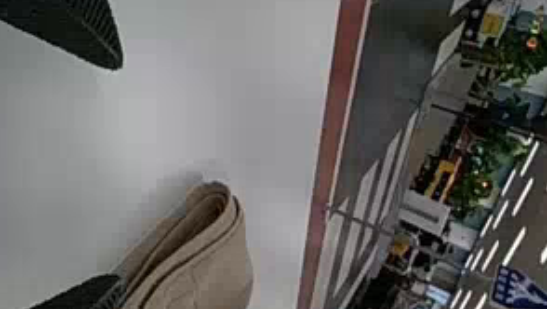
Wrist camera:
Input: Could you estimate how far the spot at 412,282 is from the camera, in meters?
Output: 8.630 m
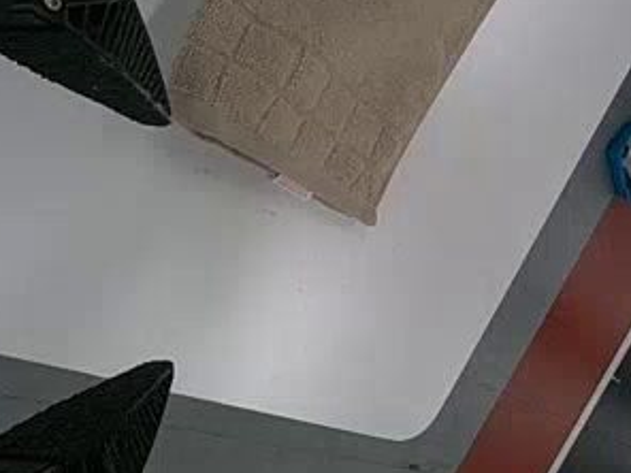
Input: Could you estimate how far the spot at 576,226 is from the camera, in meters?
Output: 1.850 m
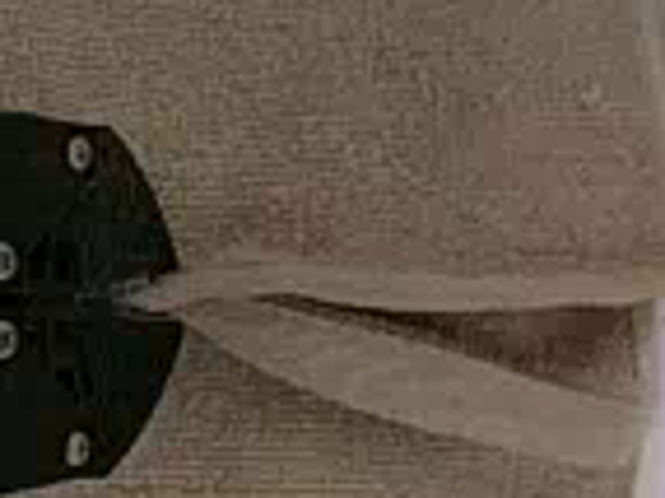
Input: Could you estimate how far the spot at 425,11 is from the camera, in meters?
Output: 0.239 m
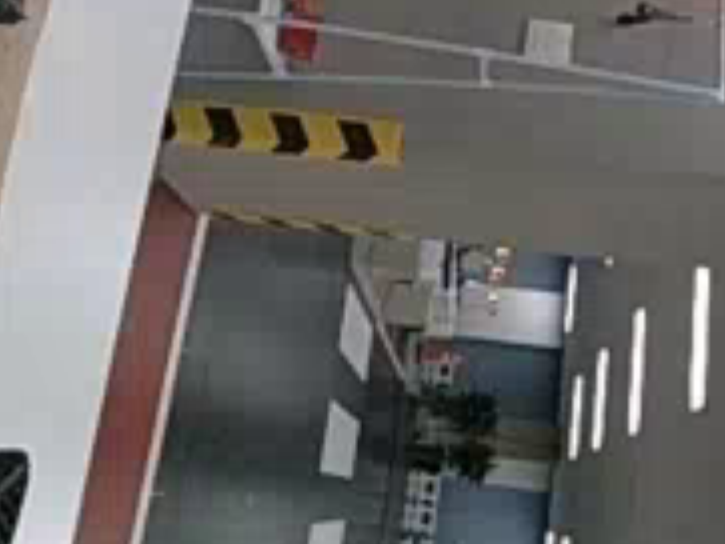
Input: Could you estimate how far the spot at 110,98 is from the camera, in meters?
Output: 0.590 m
